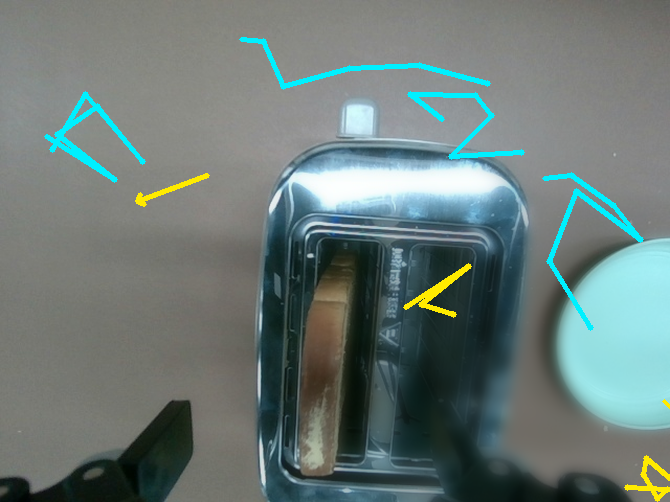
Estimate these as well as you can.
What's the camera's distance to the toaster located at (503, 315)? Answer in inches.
9.1 in
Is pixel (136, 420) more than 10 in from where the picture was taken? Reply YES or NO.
YES
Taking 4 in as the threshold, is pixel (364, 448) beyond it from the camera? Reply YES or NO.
YES
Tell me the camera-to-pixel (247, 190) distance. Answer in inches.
15.8 in
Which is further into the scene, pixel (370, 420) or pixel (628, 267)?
pixel (628, 267)
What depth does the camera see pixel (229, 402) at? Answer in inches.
17.2 in
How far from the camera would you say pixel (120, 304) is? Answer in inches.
16.6 in
